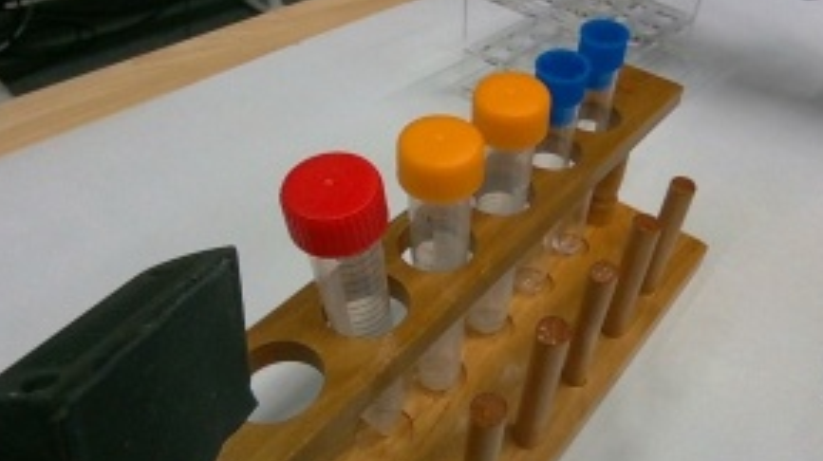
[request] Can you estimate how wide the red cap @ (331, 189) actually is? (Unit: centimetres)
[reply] 1.9 centimetres
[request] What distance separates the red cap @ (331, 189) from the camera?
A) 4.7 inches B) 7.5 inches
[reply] A)
